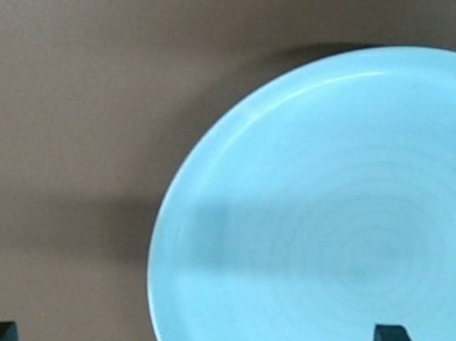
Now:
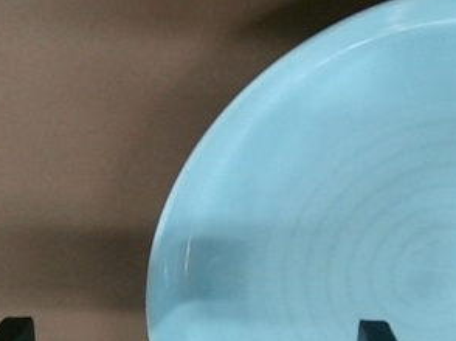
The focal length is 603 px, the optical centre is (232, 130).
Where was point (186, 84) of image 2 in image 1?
[178, 115]
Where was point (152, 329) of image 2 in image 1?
[150, 296]
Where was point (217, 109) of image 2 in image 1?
[201, 134]
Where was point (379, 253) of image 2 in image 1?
[324, 245]
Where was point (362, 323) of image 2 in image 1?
on the gripper
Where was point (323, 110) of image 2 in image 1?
[277, 135]
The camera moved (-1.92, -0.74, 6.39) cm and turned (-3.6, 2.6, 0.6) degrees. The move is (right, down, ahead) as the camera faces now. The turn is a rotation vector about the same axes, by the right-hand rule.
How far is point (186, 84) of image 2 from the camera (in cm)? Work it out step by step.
Same point in image 1: (178, 115)
Lens distortion: small
Without the rotation = (178, 115) rotated by (3.6, -2.6, -0.6) degrees = (150, 78)
Shift in x = 150 - 186 = -36 px
Pixels from centre = 150 - 232 = -82 px
Depth = (focal length · move right - pixels from centre · move ahead) / shift = (603 · (-1.92) - (-82) · 6.39) / (-36) = (-1157.76 - (-523.98)) / (-36) = -633.78 / (-36) = 17.6 cm
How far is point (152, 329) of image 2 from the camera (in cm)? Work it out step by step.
Same point in image 1: (150, 296)
Lens distortion: small
Without the rotation = (150, 296) rotated by (3.6, -2.6, -0.6) degrees = (125, 258)
Shift in y = 258 - 329 = -71 px
Pixels from centre = 258 - 130 = 128 px
Depth = (focal length · move down - pixels from centre · move ahead) / shift = (603 · (-0.74) - 128 · 6.39) / (-71) = (-446.22 - 817.92) / (-71) = -1264.14 / (-71) = 17.8 cm
